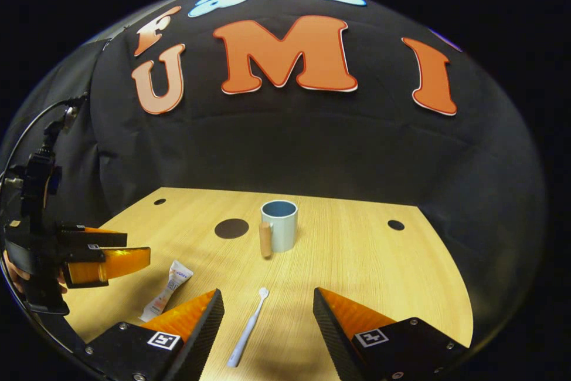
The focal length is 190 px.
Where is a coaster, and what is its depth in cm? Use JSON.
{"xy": [231, 228], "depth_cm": 45.2}
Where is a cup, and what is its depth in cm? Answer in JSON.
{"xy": [279, 226], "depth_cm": 33.7}
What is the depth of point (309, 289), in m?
0.28
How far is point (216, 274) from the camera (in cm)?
32.0
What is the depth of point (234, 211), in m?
0.53
